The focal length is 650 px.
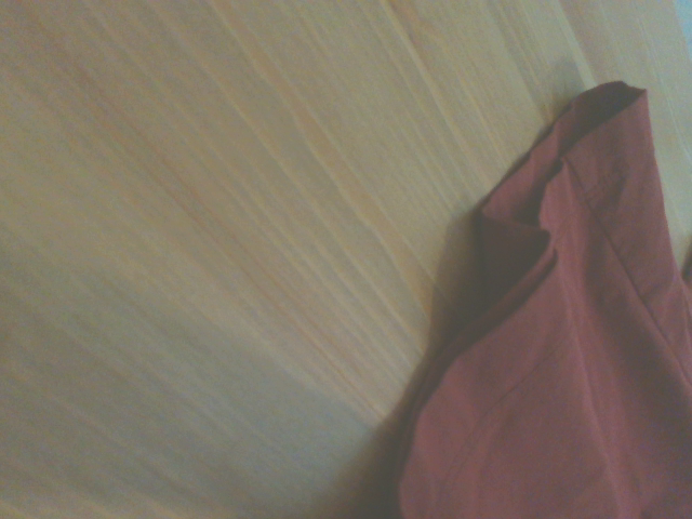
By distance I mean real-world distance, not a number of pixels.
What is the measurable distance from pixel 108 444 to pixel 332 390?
0.165 feet

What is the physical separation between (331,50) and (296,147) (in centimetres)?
2.7

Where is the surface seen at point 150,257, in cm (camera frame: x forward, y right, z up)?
(10.6, -3.1, 0.2)

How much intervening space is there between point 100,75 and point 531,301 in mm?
115

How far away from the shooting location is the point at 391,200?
0.523 feet

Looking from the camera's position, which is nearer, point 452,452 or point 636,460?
point 452,452

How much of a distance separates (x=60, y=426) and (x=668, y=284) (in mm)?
241

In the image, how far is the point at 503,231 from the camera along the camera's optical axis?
18.5 centimetres

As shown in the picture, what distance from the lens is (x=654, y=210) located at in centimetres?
25.2

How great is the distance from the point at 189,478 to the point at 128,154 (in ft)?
0.176

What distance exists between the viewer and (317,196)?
0.456 ft

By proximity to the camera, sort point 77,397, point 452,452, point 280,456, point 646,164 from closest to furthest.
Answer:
point 77,397, point 280,456, point 452,452, point 646,164

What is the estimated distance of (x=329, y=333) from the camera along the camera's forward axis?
13.7 cm

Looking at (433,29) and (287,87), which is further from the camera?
(433,29)

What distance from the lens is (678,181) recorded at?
374 mm

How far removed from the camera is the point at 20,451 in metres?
0.088

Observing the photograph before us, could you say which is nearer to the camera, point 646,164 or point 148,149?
point 148,149

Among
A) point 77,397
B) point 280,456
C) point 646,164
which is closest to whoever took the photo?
point 77,397

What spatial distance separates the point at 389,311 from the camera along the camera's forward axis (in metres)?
0.154

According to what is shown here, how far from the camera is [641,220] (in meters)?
0.249

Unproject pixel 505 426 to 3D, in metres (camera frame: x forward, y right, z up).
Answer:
(0.173, 0.043, -0.042)

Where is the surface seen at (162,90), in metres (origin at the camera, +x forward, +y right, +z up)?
(0.111, -0.030, 0.030)

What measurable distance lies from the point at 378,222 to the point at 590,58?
6.97 inches
